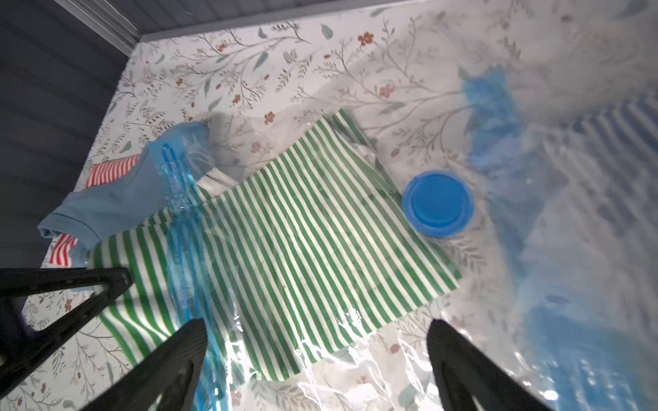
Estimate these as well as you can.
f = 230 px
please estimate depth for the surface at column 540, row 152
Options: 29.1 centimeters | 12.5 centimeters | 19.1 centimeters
19.1 centimeters

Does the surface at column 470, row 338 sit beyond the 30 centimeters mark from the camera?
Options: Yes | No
No

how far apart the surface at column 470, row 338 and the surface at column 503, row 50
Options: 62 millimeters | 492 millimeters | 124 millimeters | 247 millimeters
247 millimeters

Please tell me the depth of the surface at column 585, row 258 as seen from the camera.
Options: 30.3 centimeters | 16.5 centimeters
16.5 centimeters

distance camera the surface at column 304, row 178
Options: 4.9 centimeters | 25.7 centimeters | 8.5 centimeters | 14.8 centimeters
25.7 centimeters

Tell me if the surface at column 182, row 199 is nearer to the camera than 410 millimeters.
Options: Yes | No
Yes

